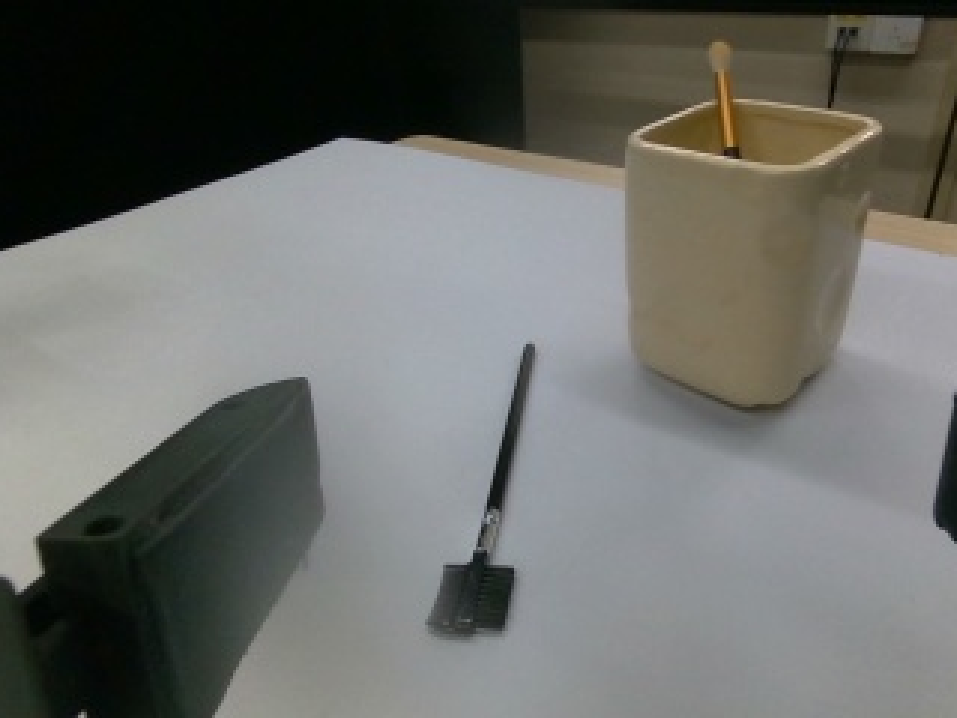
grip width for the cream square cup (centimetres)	9.5
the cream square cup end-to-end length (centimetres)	13.6
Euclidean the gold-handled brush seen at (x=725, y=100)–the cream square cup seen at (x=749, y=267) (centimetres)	9.7
